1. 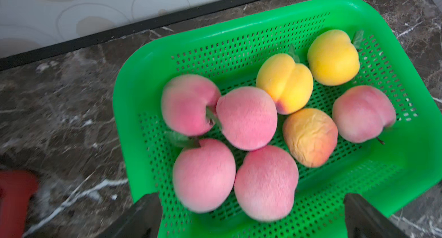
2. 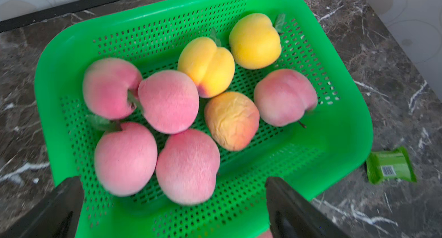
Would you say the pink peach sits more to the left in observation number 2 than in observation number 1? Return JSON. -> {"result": "yes"}
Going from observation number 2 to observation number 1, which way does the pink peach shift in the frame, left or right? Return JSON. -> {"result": "right"}
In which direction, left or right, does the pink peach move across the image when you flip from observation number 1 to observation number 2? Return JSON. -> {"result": "left"}
